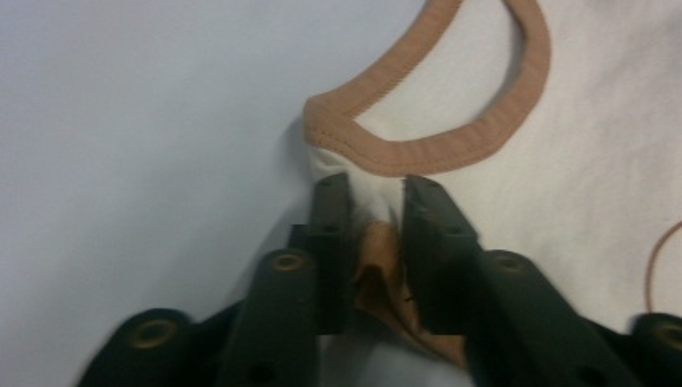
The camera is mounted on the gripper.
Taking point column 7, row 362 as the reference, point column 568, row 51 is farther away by 43 mm.
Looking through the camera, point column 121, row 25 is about 133 mm away.
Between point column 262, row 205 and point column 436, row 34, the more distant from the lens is point column 436, row 34.
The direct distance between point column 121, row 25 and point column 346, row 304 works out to 130 mm.
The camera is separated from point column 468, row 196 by 114 mm.
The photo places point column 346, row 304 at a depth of 77 mm.
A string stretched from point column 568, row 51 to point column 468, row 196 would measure 75 mm.
